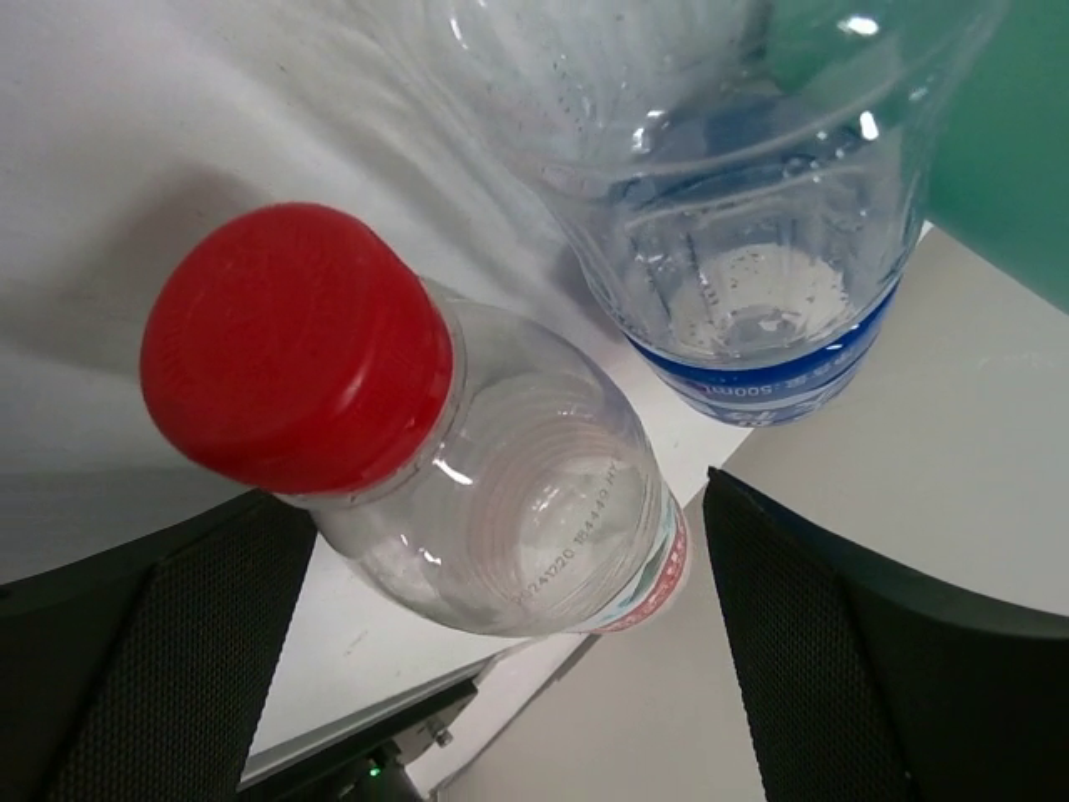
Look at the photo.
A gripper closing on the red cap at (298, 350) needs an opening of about 3.2 cm.
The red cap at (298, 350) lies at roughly 6.5 cm from the camera.
